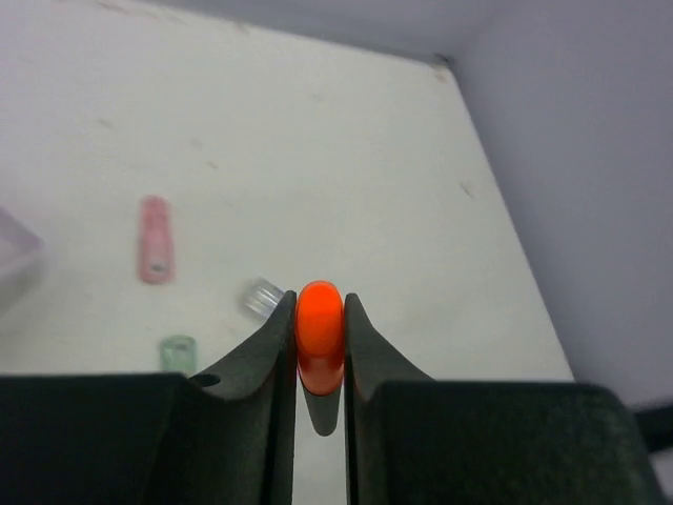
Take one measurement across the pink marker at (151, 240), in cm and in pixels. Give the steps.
True size ~ 2.8 cm
Edges: (140, 240), (171, 240)
Size in the image = 171 - 140 = 31 px
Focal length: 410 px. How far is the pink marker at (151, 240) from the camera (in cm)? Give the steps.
Distance from the camera = focal length * true size / size in the image = 410 * 2.8 / 31 = 37.0 cm
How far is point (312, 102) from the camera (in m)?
0.569
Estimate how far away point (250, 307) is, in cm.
42.2
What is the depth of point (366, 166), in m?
0.581
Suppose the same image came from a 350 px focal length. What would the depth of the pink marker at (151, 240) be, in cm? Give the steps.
Distance from the camera = focal length * true size / size in the image = 350 * 2.8 / 31 = 31.6 cm
